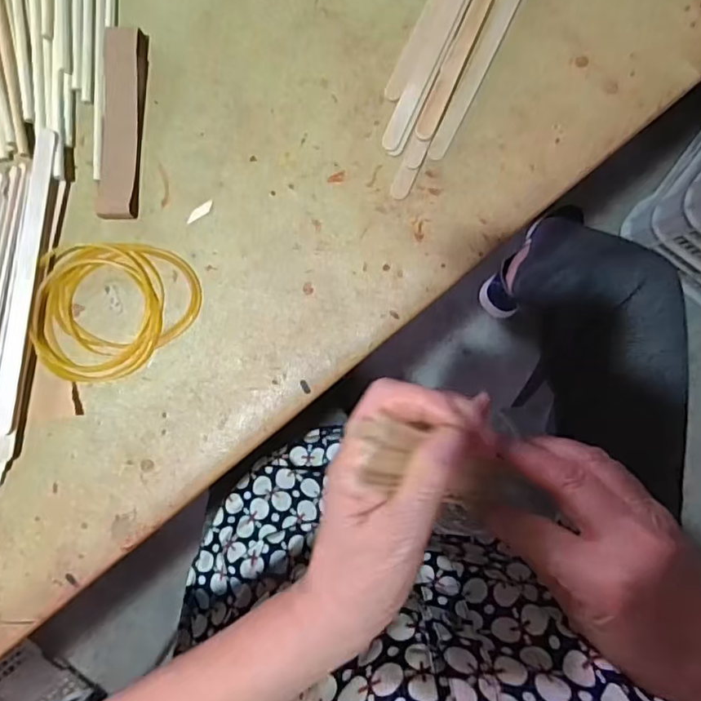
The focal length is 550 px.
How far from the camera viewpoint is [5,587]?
0.284 meters

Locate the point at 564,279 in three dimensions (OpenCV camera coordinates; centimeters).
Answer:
(24.0, -8.0, 60.6)

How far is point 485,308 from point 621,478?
74.9 cm

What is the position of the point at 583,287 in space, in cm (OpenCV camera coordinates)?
(24.3, -6.6, 56.5)

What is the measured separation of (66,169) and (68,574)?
0.210 meters

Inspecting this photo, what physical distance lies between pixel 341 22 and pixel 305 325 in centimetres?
16.8

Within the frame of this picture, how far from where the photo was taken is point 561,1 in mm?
282

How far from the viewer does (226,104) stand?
0.957 ft

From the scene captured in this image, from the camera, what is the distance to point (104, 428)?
0.943 ft

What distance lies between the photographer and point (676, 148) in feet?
3.253

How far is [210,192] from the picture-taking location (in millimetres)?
291

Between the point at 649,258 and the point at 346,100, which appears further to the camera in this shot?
the point at 649,258

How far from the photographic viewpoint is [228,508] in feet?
1.517

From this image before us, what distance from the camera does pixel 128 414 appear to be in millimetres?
286

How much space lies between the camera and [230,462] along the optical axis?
0.283 m

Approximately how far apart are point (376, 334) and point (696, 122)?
1026mm

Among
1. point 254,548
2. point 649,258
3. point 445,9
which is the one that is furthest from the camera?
point 649,258

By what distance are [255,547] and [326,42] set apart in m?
0.369

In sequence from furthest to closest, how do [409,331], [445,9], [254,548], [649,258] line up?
1. [409,331]
2. [649,258]
3. [254,548]
4. [445,9]

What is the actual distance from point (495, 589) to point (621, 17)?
32.8cm

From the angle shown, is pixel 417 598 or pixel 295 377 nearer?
pixel 295 377

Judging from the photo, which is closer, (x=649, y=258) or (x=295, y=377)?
(x=295, y=377)

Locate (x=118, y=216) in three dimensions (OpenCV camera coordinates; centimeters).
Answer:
(-12.2, -7.1, 28.6)
